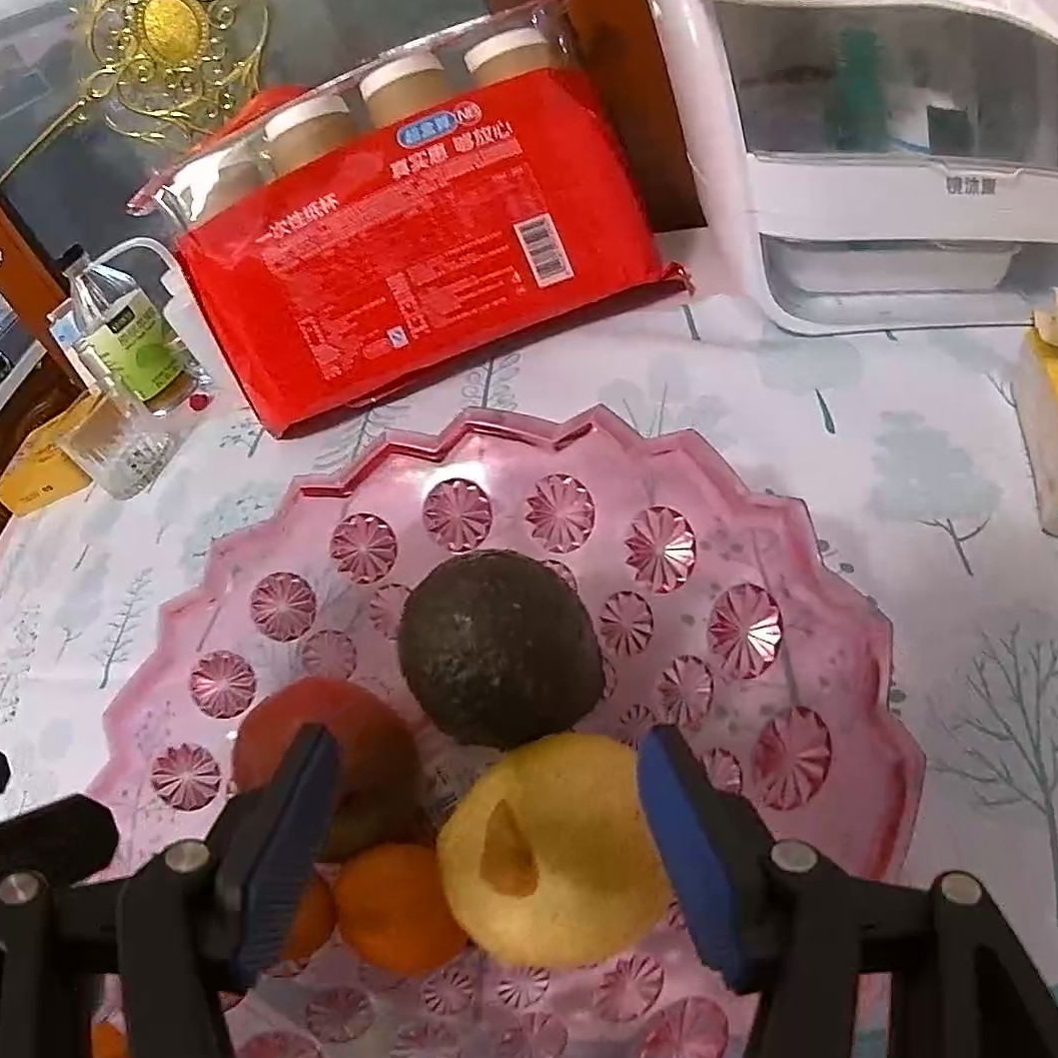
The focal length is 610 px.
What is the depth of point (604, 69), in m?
0.321
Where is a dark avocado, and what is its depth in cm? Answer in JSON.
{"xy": [498, 656], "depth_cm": 16.2}
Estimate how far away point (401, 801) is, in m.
0.196
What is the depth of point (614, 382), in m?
0.328
